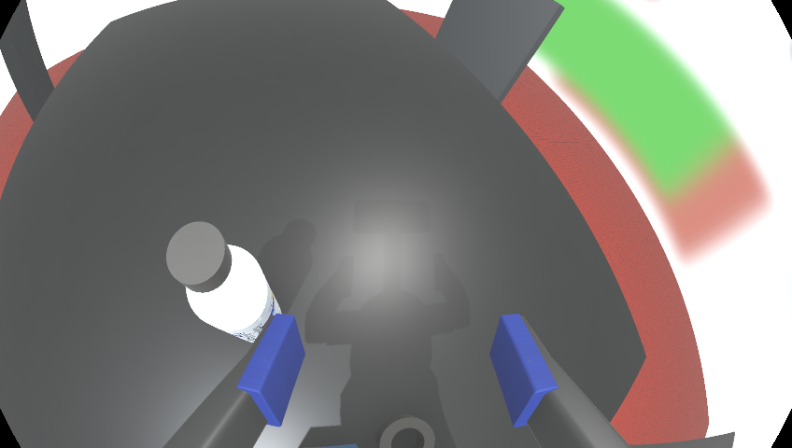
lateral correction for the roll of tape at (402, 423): 0.005 meters to the right.
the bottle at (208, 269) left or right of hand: Left.
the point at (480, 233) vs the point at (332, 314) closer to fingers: The point at (332, 314).
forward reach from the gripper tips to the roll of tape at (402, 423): 0.050 meters.
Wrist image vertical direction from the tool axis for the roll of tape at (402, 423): Down.
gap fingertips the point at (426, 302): 0.200 meters.
